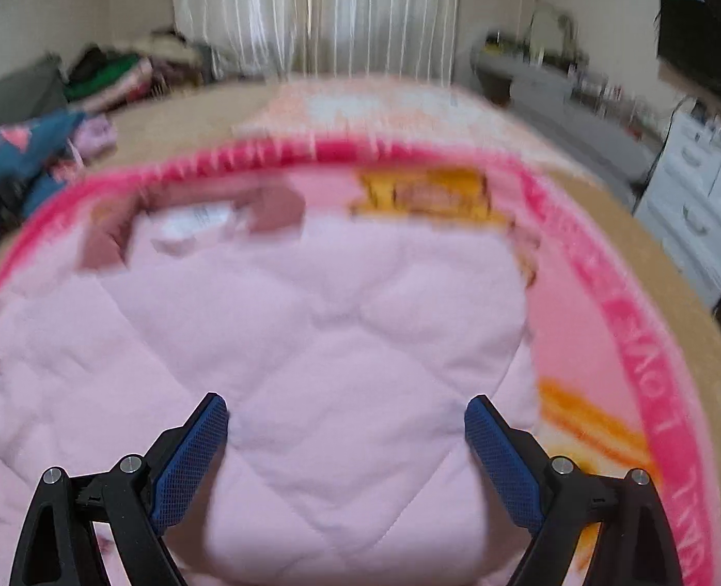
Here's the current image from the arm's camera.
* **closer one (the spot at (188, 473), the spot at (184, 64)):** the spot at (188, 473)
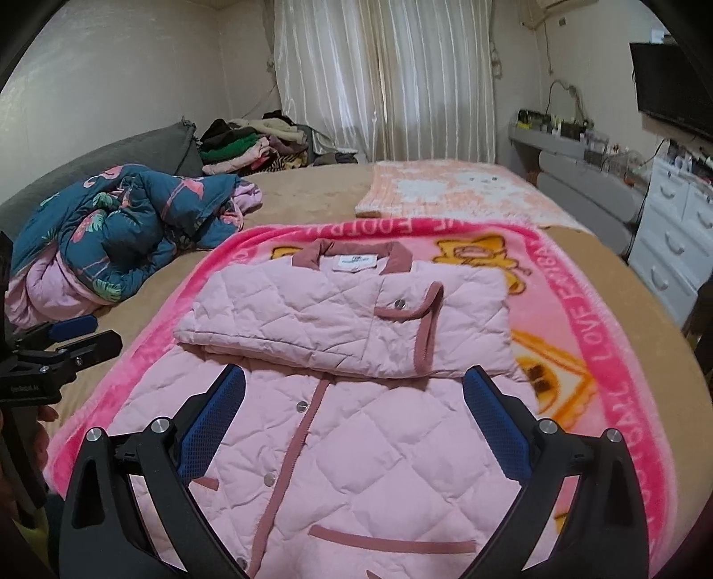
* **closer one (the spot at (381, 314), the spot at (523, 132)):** the spot at (381, 314)
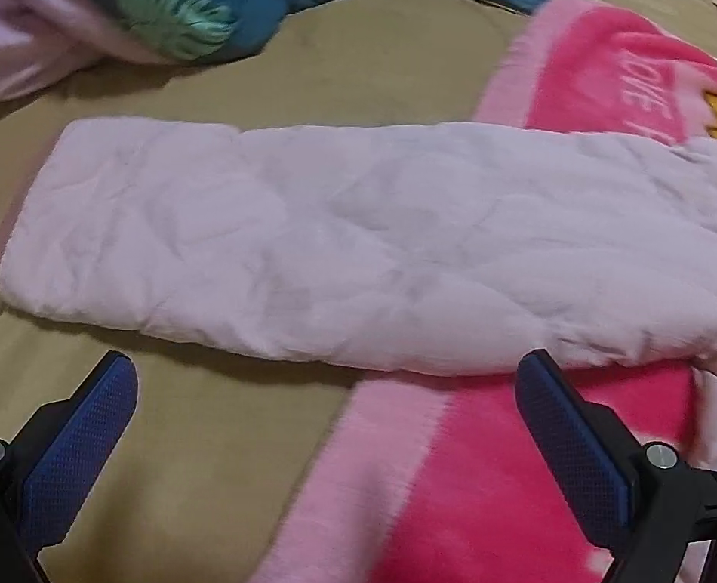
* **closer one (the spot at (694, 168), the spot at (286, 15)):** the spot at (694, 168)
